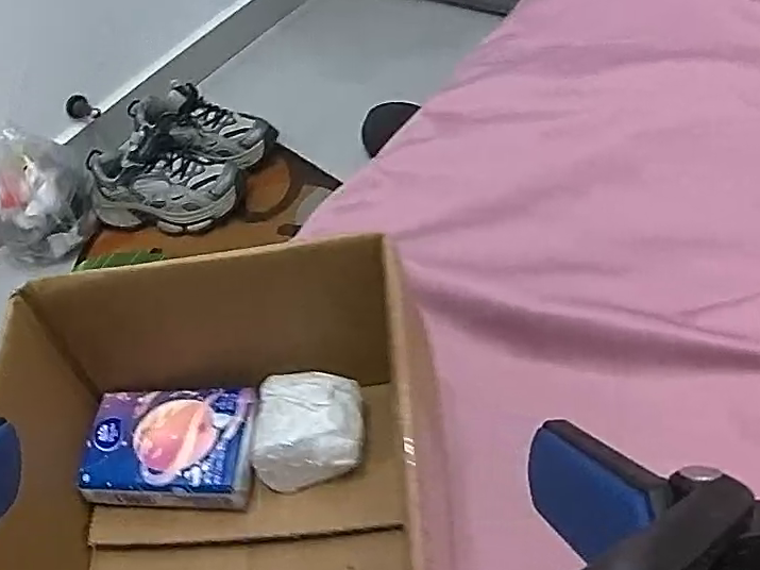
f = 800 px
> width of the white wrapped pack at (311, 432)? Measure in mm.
47
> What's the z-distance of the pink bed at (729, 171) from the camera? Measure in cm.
36.3
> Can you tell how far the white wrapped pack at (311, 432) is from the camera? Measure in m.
0.303
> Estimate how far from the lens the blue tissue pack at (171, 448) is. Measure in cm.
32.0
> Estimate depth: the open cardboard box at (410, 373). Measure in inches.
9.6
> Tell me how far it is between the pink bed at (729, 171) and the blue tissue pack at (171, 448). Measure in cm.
30.7
